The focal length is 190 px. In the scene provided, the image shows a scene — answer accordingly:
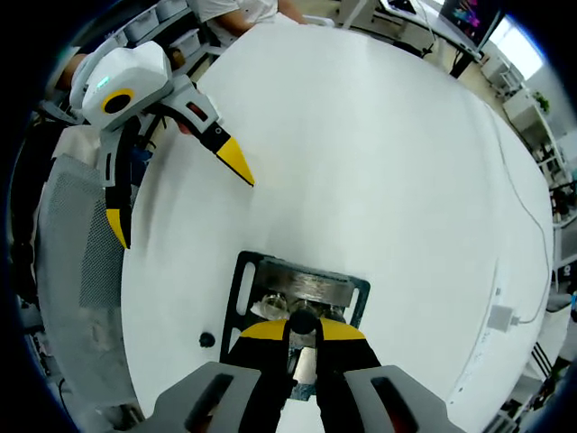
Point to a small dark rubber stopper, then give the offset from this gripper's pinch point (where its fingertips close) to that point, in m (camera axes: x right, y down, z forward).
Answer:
[302,319], offset (-0.002, -0.002, -0.009)

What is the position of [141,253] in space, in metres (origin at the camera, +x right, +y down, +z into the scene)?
(-0.206, 0.031, 0.187)

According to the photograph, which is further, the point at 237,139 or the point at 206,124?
the point at 237,139

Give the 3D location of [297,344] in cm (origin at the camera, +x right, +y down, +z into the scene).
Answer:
(-0.1, 9.3, 13.6)

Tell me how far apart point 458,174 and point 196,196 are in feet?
1.175

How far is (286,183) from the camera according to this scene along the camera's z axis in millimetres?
197

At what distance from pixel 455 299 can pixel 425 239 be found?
105mm

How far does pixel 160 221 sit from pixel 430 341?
1.249 feet

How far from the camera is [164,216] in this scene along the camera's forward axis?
19.2 centimetres

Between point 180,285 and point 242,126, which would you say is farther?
point 242,126

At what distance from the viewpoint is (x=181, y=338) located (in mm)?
175

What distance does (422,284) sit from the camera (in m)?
0.186

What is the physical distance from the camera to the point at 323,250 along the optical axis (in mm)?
189

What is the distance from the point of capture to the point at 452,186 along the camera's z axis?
201 millimetres

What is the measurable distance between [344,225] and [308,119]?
0.136m

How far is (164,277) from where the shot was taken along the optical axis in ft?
0.602

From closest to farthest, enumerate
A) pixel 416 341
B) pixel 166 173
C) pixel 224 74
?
pixel 416 341
pixel 166 173
pixel 224 74

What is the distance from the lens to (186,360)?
0.171 meters
